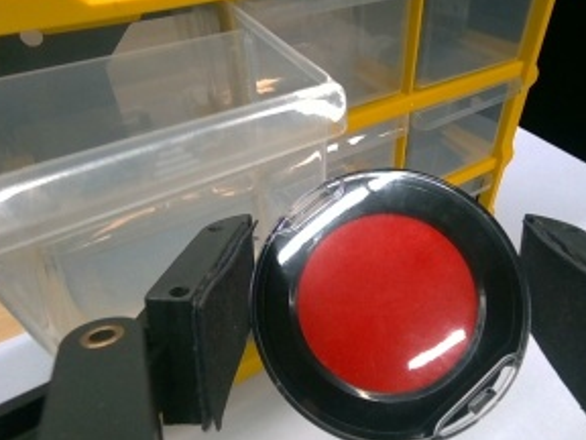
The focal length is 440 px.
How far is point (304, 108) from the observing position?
5.70 inches

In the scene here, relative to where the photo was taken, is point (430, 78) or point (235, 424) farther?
point (235, 424)

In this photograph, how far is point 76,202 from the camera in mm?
122

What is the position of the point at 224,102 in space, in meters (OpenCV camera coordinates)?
(-0.031, -0.054, 0.208)

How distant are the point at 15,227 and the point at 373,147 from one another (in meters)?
0.244

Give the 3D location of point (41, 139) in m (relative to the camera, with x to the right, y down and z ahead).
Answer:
(-0.095, -0.031, 0.179)

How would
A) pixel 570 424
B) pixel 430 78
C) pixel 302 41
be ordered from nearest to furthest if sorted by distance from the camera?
pixel 302 41
pixel 430 78
pixel 570 424

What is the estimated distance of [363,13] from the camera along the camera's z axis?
25.0cm

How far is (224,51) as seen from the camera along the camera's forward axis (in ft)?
0.638

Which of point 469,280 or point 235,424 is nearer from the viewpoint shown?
point 469,280

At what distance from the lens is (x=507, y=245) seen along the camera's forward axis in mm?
82

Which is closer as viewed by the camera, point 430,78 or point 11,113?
point 11,113

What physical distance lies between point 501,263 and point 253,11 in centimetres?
18.0

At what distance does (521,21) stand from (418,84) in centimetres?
10.7

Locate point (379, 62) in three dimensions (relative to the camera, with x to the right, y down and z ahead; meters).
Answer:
(0.056, -0.101, 0.279)

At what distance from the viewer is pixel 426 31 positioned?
28.0cm

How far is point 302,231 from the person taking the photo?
0.287 feet

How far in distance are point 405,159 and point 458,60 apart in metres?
0.083

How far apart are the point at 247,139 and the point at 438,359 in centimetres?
8.9

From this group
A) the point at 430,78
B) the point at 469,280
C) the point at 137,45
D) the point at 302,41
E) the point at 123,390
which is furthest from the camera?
the point at 430,78

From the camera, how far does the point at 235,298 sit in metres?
0.085

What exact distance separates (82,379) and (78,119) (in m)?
0.147

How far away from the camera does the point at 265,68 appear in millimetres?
193
